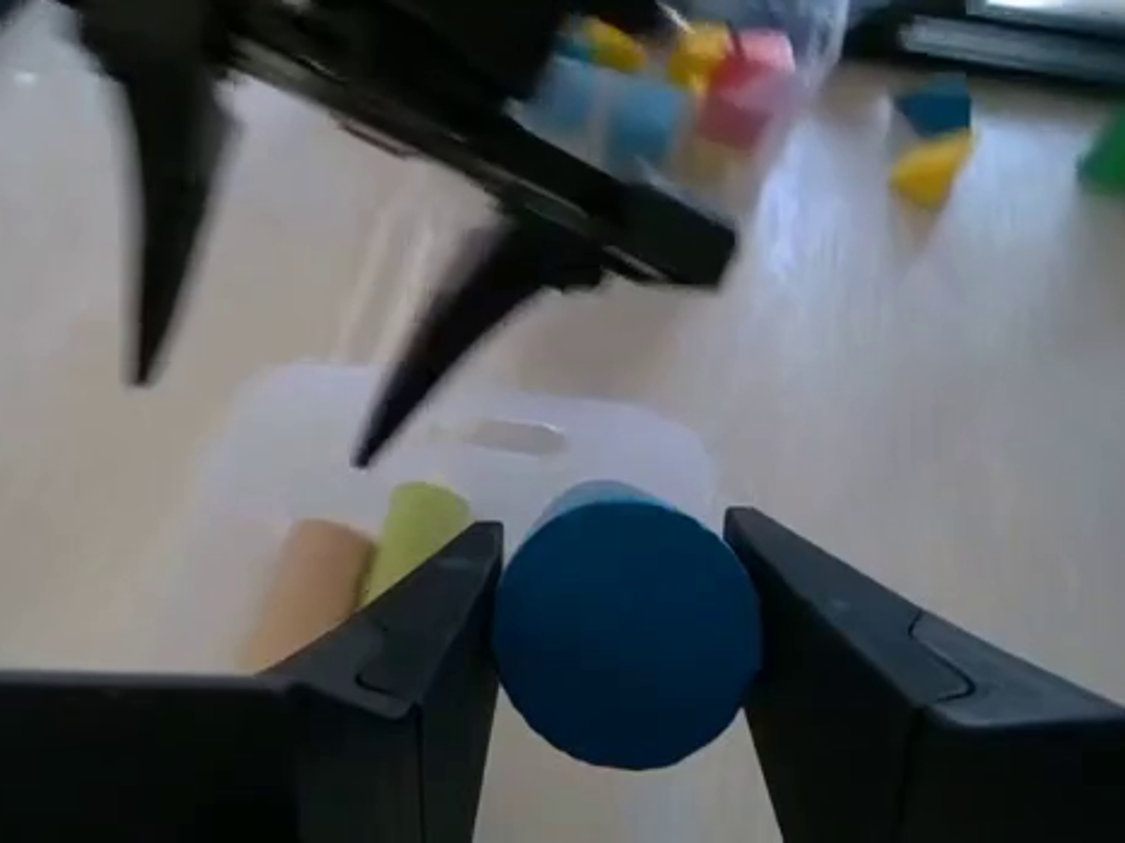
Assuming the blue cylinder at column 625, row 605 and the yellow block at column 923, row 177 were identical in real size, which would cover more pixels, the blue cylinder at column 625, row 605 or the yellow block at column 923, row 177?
the blue cylinder
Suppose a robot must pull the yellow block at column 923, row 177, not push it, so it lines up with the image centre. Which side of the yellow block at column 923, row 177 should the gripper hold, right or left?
left
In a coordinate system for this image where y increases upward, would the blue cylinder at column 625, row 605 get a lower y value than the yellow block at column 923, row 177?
yes
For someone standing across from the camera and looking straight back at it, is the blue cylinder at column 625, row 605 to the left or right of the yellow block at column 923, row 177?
right
